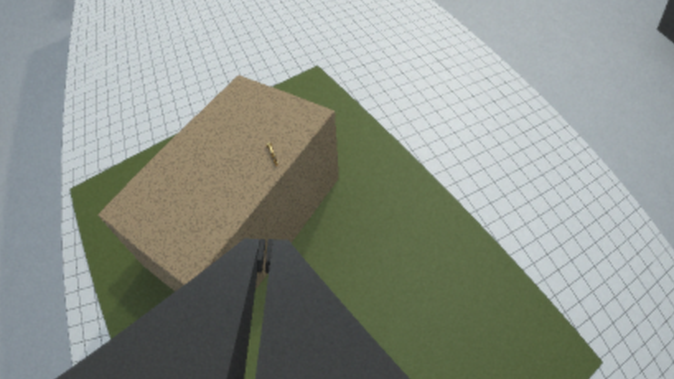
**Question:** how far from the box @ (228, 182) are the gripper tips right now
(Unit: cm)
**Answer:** 18.6

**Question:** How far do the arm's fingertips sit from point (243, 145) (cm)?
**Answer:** 20.9

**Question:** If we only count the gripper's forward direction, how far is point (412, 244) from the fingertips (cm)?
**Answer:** 21.7

